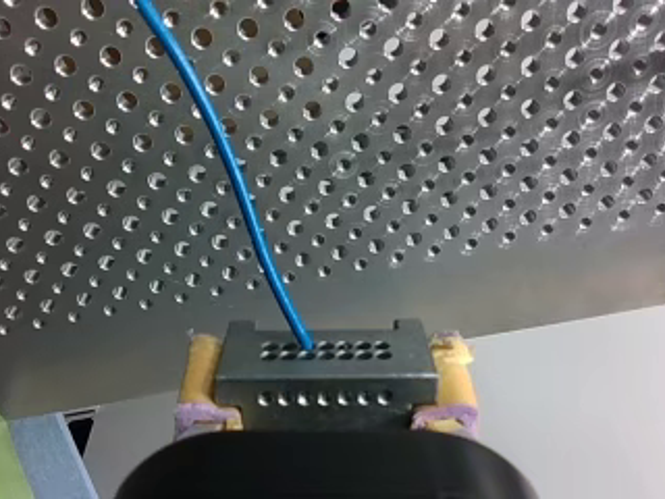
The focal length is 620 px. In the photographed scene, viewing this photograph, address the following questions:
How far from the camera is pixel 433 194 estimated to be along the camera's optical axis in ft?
1.028

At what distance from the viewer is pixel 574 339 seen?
0.915 metres

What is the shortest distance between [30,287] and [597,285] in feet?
1.012

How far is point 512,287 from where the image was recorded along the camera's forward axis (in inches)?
13.84

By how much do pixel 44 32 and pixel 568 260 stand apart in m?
0.279

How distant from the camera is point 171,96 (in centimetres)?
27.9

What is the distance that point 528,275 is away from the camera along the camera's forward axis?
1.140ft

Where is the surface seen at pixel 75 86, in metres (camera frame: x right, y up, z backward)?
(-0.111, 0.070, -0.271)

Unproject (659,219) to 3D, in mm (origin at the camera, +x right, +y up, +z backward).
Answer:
(173, 16, -335)

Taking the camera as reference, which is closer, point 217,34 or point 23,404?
point 217,34

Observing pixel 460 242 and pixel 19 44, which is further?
pixel 460 242

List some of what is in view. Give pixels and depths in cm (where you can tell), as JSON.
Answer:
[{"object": "blue cable", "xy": [231, 167]}, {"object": "perforated counter", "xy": [522, 125], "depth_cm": 29.8}]

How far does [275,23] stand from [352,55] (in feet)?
0.115

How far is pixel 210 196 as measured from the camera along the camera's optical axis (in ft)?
0.998

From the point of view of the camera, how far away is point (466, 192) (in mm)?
315

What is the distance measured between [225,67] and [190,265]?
0.105 metres

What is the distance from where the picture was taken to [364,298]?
34.6 centimetres

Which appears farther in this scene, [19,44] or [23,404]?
[23,404]
